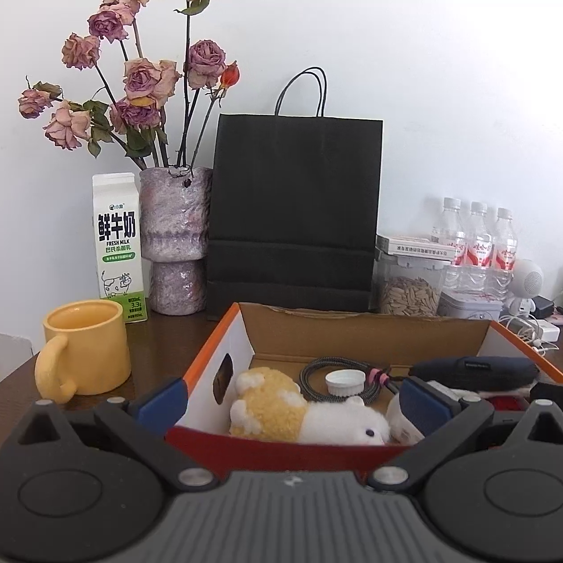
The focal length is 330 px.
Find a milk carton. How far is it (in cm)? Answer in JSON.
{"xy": [119, 248], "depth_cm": 43.9}
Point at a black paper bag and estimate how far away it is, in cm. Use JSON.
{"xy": [296, 214], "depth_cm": 47.9}
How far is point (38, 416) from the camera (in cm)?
6.8
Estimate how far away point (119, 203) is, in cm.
42.2
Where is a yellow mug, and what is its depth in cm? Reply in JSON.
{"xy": [84, 348], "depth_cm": 27.3}
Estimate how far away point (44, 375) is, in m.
0.224
